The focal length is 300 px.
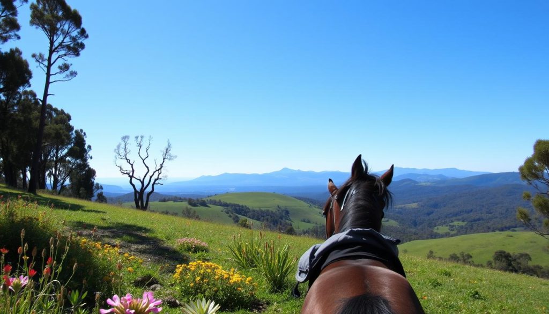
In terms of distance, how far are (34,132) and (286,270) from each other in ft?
101

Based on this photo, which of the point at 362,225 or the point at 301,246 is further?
the point at 301,246

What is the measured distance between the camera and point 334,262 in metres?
2.50

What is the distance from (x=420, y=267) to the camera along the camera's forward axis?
1216cm

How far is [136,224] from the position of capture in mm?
13141

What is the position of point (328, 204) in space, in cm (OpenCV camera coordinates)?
(65, 57, 357)

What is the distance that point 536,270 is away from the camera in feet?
105

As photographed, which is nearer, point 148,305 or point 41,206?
point 148,305

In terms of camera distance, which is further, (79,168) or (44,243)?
(79,168)

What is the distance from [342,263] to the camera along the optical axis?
2.42 m

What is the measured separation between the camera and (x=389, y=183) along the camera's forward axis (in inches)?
135

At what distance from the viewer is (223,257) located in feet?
28.6

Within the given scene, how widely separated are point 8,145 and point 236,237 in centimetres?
2941

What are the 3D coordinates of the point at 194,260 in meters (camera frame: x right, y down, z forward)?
(-2.15, 2.78, 8.07)

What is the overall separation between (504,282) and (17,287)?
1364 cm

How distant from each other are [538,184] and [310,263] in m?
27.0

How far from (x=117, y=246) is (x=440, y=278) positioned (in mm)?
9669

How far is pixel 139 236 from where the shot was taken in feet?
33.6

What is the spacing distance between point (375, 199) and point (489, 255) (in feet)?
272

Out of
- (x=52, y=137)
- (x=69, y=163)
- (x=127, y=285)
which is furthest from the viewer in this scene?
(x=69, y=163)

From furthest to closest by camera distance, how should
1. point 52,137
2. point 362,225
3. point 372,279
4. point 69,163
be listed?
point 69,163 > point 52,137 > point 362,225 > point 372,279

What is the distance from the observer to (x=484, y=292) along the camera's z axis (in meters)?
7.85

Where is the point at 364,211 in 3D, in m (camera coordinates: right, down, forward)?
(0.86, 0.51, 2.85)
